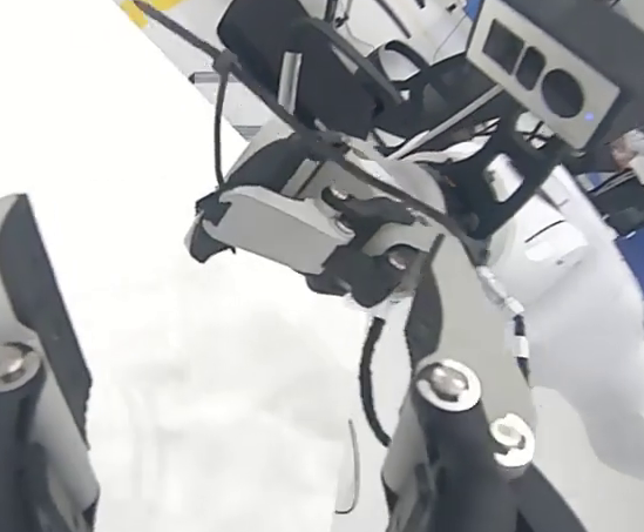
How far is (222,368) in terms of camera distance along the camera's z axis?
46.7 cm

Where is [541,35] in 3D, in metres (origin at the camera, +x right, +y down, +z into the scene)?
(0.075, -0.079, 0.200)

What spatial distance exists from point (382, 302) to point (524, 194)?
91 mm

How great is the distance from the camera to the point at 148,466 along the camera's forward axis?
37.1cm

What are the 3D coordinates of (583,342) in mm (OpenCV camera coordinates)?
(154, 45, 360)

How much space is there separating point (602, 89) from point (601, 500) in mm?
3264

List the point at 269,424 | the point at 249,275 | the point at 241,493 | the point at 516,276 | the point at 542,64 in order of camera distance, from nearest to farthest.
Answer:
the point at 542,64
the point at 516,276
the point at 241,493
the point at 269,424
the point at 249,275

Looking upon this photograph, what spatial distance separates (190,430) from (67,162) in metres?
0.238

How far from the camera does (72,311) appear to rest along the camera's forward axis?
0.379 meters

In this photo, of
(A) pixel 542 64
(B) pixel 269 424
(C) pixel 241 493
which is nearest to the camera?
(A) pixel 542 64

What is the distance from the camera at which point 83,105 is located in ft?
1.570

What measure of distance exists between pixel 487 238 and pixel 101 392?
263 millimetres

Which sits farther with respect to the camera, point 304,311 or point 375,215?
point 304,311

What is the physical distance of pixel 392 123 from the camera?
144.7 centimetres

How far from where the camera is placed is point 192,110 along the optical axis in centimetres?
60.9

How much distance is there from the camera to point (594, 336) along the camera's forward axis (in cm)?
35.9

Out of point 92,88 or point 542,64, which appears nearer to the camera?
point 542,64

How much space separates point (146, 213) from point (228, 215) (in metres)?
0.314

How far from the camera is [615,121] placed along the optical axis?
0.196 meters

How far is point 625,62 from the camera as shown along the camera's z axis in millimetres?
190

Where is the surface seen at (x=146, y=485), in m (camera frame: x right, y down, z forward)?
(-0.115, 0.146, 0.364)

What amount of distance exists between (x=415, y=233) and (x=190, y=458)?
0.874 ft
